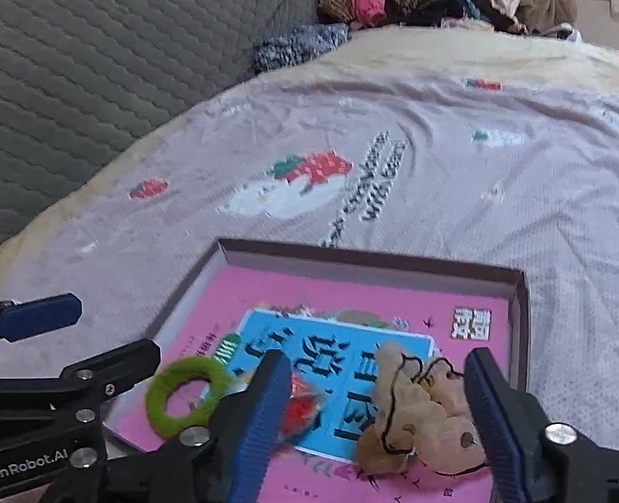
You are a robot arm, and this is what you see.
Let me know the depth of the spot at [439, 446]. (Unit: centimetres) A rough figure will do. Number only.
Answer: 18
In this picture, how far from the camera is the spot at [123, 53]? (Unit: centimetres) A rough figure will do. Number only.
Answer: 80
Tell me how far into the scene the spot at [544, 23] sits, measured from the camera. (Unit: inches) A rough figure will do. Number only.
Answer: 68
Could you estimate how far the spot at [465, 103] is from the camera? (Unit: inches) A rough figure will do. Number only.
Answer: 24
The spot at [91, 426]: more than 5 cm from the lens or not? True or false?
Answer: true
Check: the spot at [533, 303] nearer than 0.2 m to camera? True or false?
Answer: false
